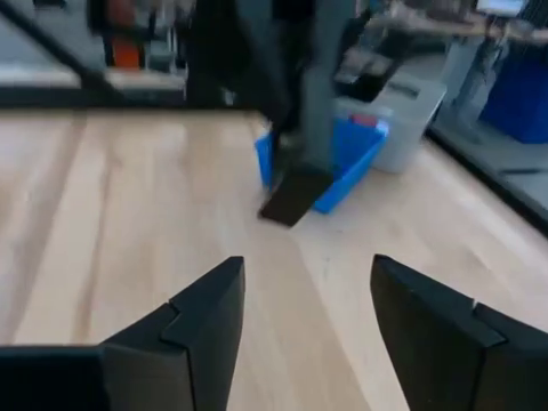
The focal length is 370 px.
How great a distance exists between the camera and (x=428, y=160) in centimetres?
55.9

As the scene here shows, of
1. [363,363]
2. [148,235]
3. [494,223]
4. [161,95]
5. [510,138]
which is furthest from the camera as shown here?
[510,138]

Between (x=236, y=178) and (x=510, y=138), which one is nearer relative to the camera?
(x=236, y=178)

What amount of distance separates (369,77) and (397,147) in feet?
0.844

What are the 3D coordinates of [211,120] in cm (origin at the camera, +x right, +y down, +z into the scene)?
(-9.9, -13.5, 58.6)

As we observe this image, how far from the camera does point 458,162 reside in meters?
0.560

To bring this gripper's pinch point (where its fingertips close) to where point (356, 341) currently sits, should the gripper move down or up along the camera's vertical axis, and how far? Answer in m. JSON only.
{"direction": "down", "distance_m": 0.088}

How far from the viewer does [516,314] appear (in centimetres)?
32.9

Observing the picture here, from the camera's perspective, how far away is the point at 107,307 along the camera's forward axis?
0.289 metres

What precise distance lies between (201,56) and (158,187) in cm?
25.8

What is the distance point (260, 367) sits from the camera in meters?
0.263

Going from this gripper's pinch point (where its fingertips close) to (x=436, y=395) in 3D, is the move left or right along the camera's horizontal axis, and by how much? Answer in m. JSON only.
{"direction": "right", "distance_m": 0.022}

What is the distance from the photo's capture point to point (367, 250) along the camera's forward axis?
377 mm

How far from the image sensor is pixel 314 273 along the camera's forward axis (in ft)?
1.126

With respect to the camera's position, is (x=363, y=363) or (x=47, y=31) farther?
(x=47, y=31)

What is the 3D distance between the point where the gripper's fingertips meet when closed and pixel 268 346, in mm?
189

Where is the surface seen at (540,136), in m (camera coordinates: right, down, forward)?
(2.128, -0.551, 2.939)

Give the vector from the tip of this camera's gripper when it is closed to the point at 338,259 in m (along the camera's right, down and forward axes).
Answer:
(0.053, 0.034, 0.252)

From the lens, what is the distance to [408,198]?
46.6 centimetres

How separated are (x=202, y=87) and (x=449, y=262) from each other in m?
0.446

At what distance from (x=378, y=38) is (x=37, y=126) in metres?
0.486

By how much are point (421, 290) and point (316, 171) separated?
0.194 ft

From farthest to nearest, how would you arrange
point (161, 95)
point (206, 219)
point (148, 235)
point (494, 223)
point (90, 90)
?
point (161, 95) → point (90, 90) → point (494, 223) → point (206, 219) → point (148, 235)

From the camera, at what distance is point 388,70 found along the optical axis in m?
0.246

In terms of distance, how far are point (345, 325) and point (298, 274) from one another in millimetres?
64

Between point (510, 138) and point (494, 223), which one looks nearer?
point (494, 223)

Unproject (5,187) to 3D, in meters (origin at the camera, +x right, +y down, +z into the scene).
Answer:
(-0.291, -0.019, 0.393)
